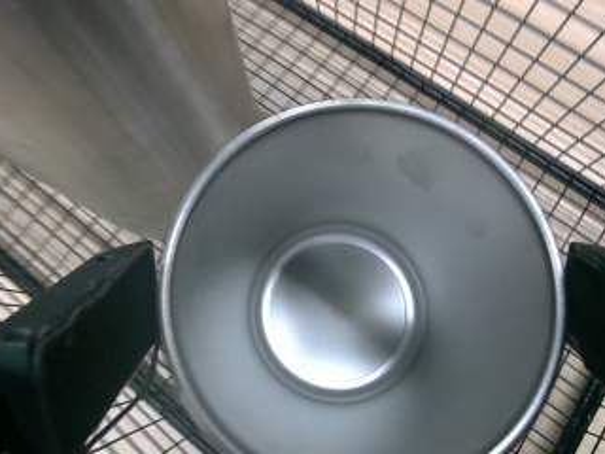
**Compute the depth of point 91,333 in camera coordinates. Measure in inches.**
2.5 inches

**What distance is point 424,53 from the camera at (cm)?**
22.8 centimetres

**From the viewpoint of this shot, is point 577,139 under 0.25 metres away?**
yes

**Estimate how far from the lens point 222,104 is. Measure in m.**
0.130 metres

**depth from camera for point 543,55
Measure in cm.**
22.5 centimetres

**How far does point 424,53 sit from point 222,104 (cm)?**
14.9 centimetres

